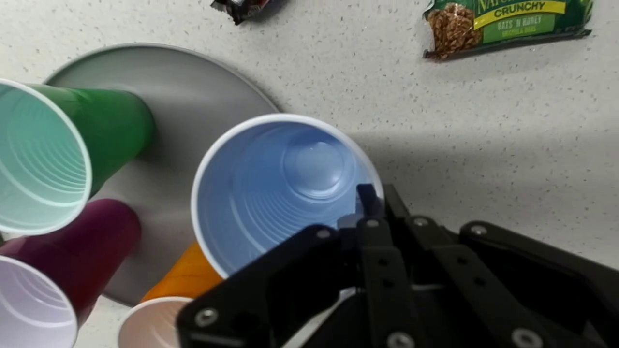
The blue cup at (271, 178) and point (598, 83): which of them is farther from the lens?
Point (598, 83)
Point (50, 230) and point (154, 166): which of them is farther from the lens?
Point (154, 166)
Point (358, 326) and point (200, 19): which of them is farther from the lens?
Point (200, 19)
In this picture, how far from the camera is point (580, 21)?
About 26.1 cm
